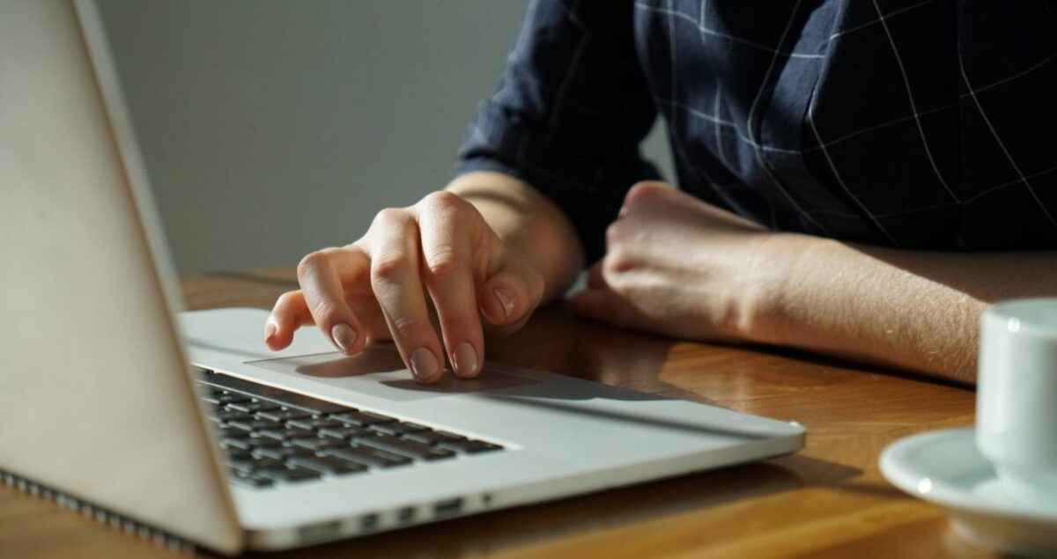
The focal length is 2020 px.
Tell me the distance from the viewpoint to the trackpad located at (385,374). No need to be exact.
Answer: 0.77 meters.
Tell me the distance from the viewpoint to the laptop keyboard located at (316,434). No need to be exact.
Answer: 0.65 meters.
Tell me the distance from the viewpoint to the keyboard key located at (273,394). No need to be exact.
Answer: 0.71 meters.
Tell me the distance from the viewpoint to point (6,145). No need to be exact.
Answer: 0.58 meters.
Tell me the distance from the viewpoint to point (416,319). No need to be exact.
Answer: 0.77 meters.
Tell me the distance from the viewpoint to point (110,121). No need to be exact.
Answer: 0.54 meters.
